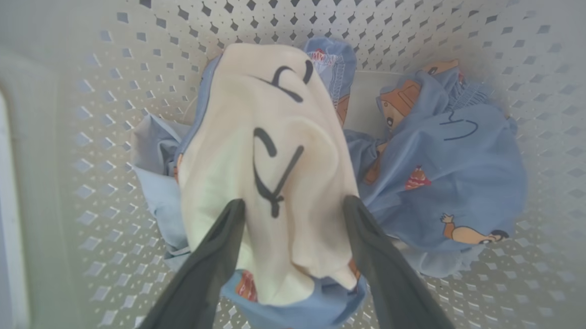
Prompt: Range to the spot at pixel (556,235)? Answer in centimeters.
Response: 13.4cm

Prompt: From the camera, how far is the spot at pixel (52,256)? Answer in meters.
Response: 0.101m

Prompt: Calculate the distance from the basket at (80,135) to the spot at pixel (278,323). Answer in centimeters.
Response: 12.8cm

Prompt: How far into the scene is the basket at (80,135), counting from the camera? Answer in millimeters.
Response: 111mm

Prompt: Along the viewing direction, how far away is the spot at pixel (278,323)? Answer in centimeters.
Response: 12.7cm

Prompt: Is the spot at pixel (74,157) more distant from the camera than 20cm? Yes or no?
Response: No

